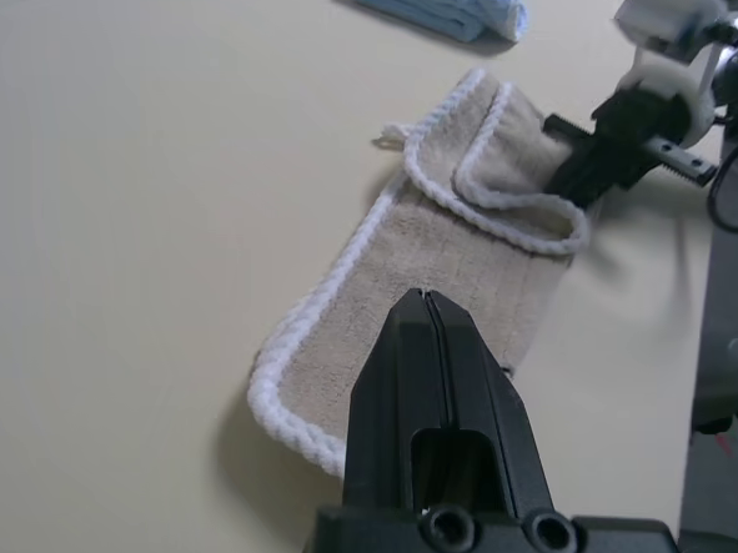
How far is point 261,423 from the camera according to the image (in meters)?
0.203

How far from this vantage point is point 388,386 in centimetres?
9.2

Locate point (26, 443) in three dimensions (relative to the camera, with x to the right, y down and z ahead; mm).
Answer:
(-149, 73, 215)

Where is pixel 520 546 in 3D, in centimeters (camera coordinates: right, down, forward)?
(1.8, 3.2, 5.8)

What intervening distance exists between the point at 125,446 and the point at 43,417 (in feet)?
0.135

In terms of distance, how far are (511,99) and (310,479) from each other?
0.318 metres

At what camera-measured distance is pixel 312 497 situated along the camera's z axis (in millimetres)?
212

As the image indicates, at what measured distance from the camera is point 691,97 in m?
0.306

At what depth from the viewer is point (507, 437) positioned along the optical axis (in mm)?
82

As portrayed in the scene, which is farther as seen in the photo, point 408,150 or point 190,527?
point 408,150

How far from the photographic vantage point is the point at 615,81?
0.468 m

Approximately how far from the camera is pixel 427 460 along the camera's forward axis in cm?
8.3

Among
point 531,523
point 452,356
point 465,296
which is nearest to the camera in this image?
point 531,523

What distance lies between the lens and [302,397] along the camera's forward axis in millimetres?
223

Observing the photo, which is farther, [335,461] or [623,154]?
[623,154]

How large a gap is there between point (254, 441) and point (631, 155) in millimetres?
296

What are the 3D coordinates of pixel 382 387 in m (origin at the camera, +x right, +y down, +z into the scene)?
(0.003, 0.021, 0.093)

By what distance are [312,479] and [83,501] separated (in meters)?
0.094

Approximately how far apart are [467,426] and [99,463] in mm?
195

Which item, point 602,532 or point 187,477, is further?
point 187,477

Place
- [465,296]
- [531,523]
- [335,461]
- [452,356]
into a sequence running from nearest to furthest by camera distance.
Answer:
1. [531,523]
2. [452,356]
3. [335,461]
4. [465,296]

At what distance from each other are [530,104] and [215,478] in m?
0.363

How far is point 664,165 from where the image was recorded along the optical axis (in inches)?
12.40
